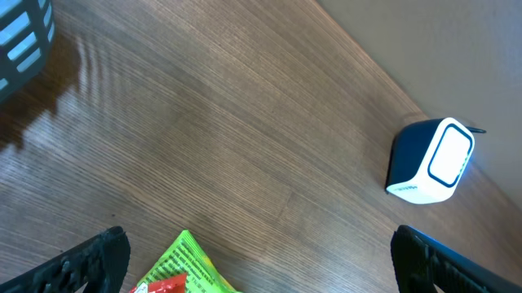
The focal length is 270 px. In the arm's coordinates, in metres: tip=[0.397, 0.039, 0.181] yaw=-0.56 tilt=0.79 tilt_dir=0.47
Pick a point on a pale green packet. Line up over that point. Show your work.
Pale green packet: pixel (183, 259)
Spot straight below the gripper: (171, 214)
Offset right in the image ≈ 0.008 m
Offset up in the image ≈ -0.037 m
Image right, in the arm's axes = (cos(yaw), sin(yaw)) = (cos(-0.56), sin(-0.56)) = (0.847, -0.531)
Image up, in the arm's axes = (-sin(yaw), cos(yaw)) = (0.531, 0.847)
Move = offset right * image right + offset up * image up = 0.008 * (0.847, -0.531) + (-0.037) * (0.531, 0.847) = (-0.013, -0.036) m
New position = tip + move = (0.397, 0.039) + (-0.013, -0.036) = (0.384, 0.003) m
Distance to move = sqrt((-0.013)^2 + (-0.036)^2) = 0.038 m
Already lined up (within 0.02 m)? 0.038 >= 0.02, so no
